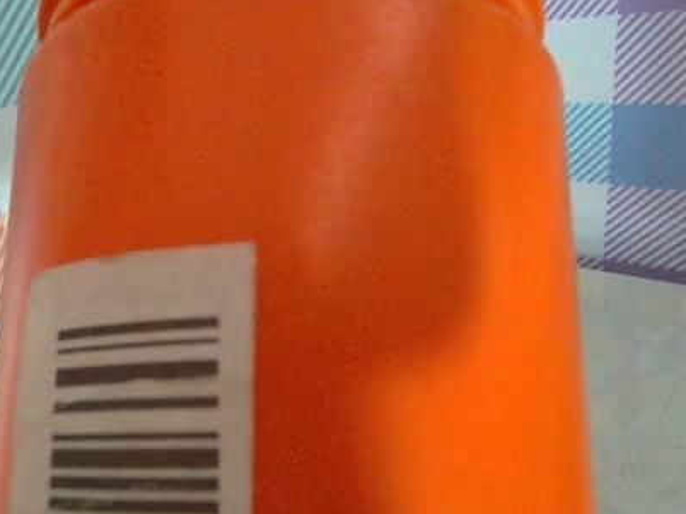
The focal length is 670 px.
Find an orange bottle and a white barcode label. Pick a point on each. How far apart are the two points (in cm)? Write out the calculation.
Orange bottle: at (308, 303), depth ≈ 4.9 cm
White barcode label: at (137, 473), depth ≈ 5.0 cm
Gap in the image plane ≈ 1.8 cm
Depth gap = 5.0 - 4.9 = 0.1 cm
Distance = √(gap in the image plane² + depth gap²) = √(1.8² + 0.1²) = 1.8 cm
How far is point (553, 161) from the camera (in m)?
0.06
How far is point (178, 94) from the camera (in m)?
0.05
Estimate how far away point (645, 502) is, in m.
0.40
